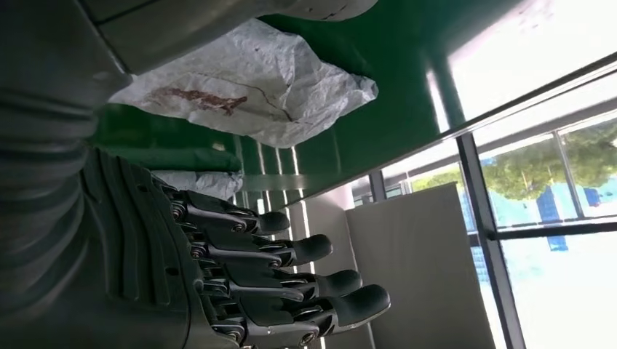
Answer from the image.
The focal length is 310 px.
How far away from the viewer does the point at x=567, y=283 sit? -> 6.6 feet
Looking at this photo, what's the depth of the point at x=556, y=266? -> 6.8 feet
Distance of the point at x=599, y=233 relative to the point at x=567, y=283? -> 1.2 feet
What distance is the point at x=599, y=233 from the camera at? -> 6.2 feet
